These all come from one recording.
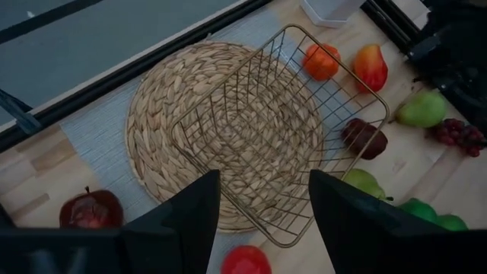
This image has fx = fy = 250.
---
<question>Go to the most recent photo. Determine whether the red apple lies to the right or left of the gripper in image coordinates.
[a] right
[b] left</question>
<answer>[b] left</answer>
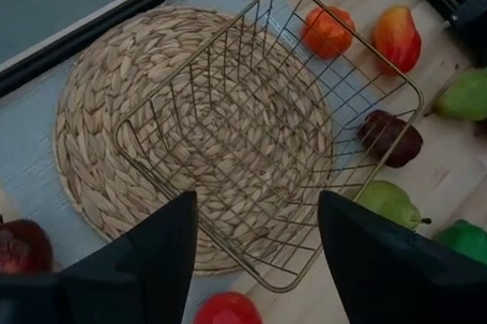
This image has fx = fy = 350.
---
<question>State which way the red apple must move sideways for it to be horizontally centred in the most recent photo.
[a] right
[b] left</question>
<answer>[a] right</answer>
